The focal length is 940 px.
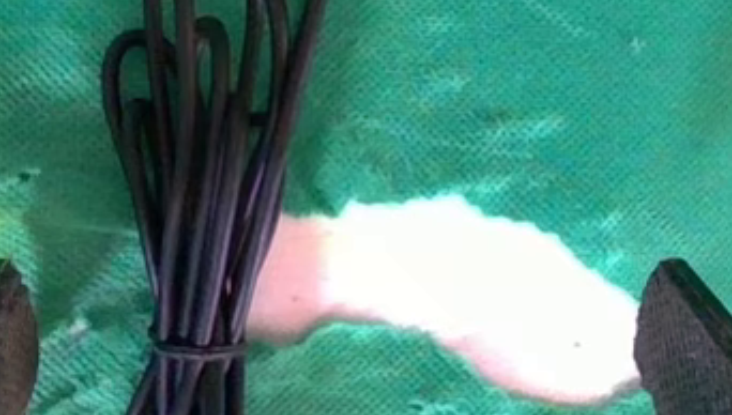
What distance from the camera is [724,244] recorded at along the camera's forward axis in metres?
0.194

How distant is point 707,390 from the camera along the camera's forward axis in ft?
0.425

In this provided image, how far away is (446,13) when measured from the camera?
17.4 cm

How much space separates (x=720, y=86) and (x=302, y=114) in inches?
3.29

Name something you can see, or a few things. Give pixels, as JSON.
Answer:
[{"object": "mouse wire", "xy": [206, 240]}]

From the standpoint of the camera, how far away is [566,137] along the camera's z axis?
182mm

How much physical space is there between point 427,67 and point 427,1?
0.47 inches

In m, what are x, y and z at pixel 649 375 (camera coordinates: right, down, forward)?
(0.044, 0.026, 0.151)

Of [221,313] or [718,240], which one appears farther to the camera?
[718,240]

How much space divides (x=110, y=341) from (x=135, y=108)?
42 millimetres

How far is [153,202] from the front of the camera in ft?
0.516

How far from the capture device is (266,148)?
0.159 meters

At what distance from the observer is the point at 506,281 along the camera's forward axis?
18.1 cm

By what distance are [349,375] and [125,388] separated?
0.136ft

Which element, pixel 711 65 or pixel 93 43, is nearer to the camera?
pixel 93 43

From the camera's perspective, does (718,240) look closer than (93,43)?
No

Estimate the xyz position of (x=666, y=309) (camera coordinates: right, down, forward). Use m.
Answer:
(0.045, 0.015, 0.145)

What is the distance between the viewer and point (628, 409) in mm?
191
